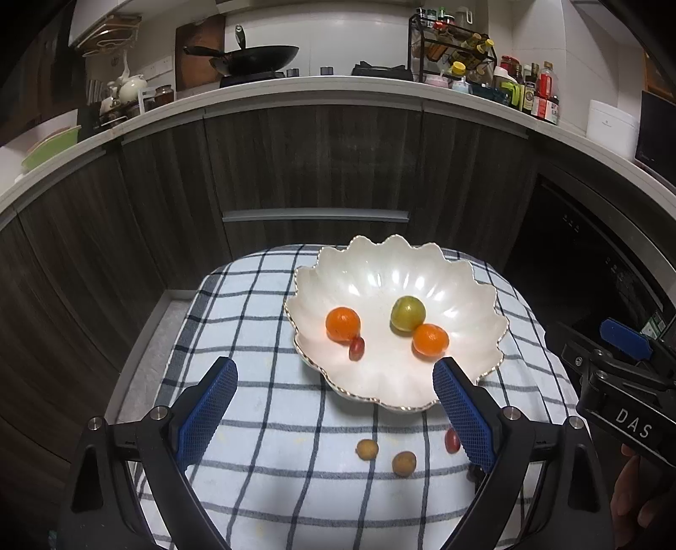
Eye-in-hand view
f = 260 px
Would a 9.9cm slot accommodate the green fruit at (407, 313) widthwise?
Yes.

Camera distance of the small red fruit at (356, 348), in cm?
Roughly 30.7cm from the viewpoint.

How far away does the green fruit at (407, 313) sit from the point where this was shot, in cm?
The camera is 31.8cm from the green fruit at (407, 313).

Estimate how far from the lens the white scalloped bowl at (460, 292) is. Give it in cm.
The white scalloped bowl at (460, 292) sits about 35.8cm away.

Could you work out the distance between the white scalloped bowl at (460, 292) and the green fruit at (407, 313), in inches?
My estimate is 4.3in.

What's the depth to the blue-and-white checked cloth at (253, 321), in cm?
Around 35.9cm.

